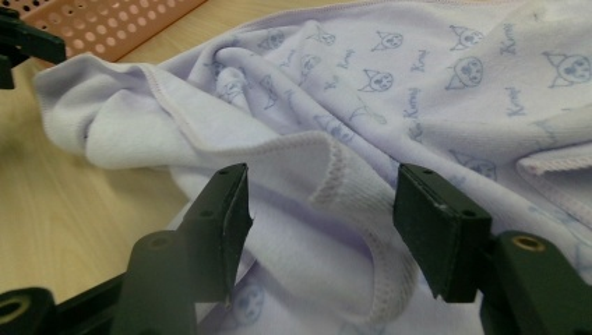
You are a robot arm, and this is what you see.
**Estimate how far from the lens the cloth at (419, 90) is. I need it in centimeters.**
21.7 cm

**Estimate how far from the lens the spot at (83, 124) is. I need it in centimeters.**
23.4 cm

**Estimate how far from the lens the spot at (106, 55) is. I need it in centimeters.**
36.8 cm

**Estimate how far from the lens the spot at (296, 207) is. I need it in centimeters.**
15.4 cm

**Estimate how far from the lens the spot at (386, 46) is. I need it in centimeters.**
25.6 cm

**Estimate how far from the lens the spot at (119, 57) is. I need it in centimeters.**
37.9 cm

